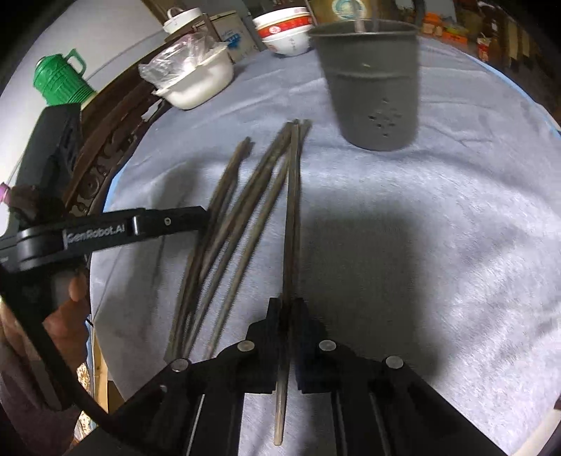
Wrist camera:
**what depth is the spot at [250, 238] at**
0.156 m.

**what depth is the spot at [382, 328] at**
0.104 m.

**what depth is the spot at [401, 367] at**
0.062 m.

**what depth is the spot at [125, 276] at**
0.209 m.

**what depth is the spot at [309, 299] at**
0.126 m.

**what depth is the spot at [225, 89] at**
0.337 m.

